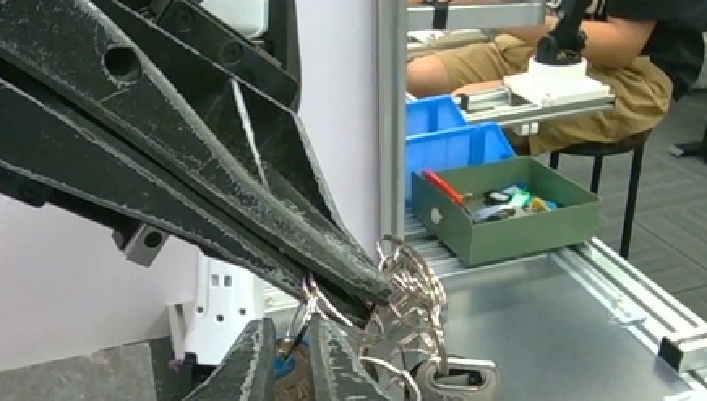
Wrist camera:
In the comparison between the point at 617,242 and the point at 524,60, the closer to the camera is the point at 524,60.
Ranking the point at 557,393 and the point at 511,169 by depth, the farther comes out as the point at 511,169.
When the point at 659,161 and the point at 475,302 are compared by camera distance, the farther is the point at 659,161.
